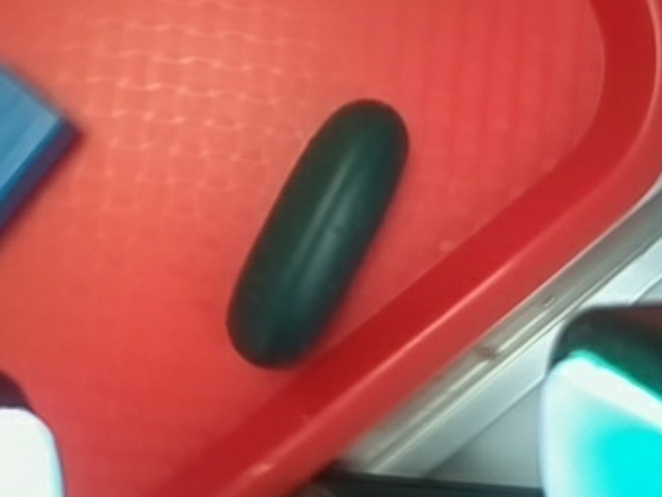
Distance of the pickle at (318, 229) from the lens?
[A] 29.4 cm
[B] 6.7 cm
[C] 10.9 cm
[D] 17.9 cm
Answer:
D
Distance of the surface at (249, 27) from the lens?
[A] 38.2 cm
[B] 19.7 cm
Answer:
B
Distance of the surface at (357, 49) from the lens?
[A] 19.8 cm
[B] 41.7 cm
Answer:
A
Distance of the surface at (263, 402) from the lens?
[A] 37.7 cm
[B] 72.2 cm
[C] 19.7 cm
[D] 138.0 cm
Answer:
C
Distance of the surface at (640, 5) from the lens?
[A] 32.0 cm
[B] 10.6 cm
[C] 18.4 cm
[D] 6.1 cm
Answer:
C
